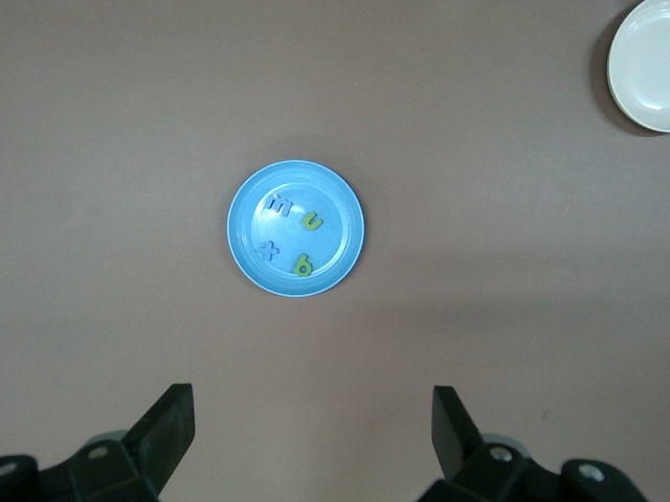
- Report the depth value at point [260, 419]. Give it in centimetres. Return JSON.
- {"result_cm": 64}
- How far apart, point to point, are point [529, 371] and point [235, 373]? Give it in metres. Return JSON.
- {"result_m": 0.47}
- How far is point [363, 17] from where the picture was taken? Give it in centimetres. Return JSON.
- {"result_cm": 59}
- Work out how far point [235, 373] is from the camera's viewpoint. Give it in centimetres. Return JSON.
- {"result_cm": 64}
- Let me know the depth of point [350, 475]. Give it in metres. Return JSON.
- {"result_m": 0.65}
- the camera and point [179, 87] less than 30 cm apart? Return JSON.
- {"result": false}
